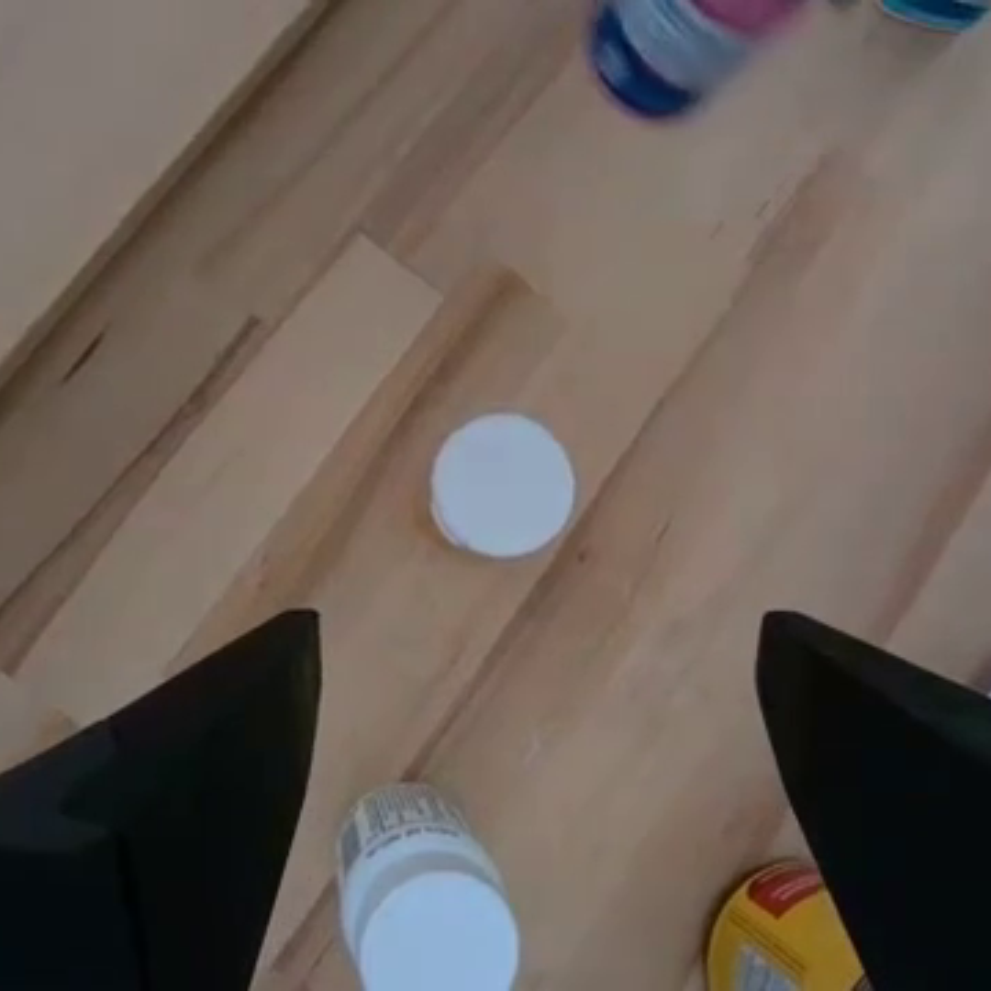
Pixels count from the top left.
**What width must the gripper clear to close on the white cap at (505, 480)? Use m.**
0.045

**How far does the camera sit from the white cap at (505, 480)? Use m.**
0.279

